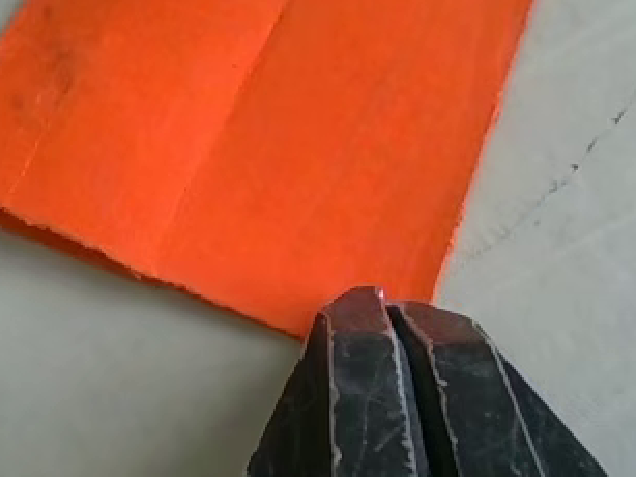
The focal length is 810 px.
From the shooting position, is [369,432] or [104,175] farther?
[104,175]

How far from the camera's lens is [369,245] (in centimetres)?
10.4

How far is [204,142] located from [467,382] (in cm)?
5.8

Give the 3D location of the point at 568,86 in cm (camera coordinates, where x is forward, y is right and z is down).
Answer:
(11.5, 3.6, -2.2)

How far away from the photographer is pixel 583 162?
0.364 ft

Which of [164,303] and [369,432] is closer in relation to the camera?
[369,432]

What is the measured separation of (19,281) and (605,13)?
93 mm

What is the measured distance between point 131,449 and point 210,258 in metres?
0.03

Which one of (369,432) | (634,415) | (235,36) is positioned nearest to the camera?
(369,432)

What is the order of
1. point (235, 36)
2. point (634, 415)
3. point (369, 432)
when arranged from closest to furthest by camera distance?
point (369, 432) → point (634, 415) → point (235, 36)

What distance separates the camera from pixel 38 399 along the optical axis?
0.10 metres

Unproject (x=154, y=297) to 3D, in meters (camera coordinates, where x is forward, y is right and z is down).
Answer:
(0.110, -0.022, 0.008)

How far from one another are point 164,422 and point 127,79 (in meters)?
0.05

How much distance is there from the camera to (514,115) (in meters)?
0.11

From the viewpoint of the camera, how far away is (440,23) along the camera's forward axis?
12.0 centimetres

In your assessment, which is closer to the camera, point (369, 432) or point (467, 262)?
point (369, 432)

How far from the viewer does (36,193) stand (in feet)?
0.37

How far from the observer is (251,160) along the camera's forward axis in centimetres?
11.3

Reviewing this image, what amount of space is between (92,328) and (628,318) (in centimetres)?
7.0

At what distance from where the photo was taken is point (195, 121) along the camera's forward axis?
11.7 centimetres

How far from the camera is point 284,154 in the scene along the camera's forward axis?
4.49 inches

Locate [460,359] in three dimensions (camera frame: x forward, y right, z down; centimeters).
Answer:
(7.6, 1.3, 1.1)

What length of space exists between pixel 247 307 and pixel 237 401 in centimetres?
1.3
